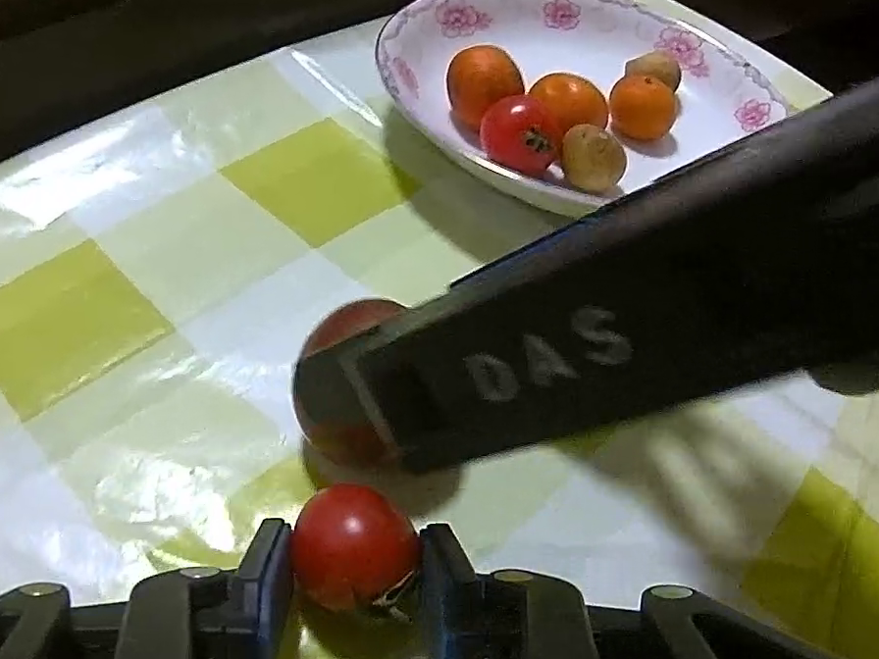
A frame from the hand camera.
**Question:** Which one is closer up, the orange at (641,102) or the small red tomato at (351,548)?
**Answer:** The small red tomato.

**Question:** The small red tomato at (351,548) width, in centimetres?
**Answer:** 2.5 centimetres.

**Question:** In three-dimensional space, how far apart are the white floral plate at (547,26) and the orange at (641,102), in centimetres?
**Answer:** 8.4 centimetres.

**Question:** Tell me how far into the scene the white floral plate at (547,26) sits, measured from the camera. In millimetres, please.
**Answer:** 326 millimetres.

